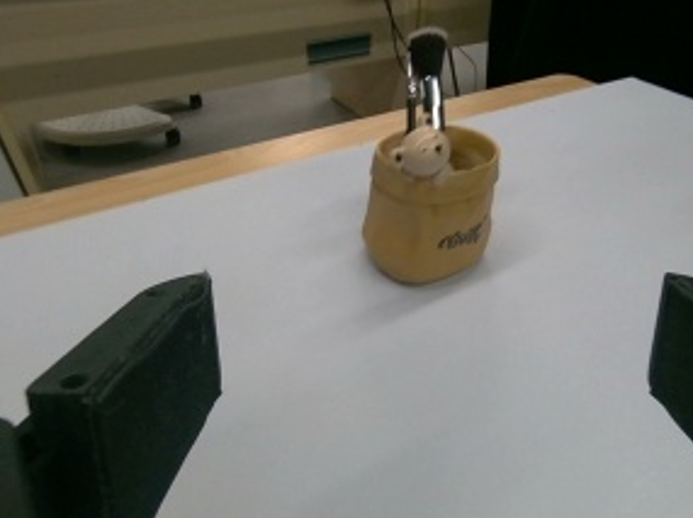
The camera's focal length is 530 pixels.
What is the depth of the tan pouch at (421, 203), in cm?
32.6
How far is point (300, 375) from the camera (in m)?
0.279
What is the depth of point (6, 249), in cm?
36.7
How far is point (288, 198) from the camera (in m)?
0.423
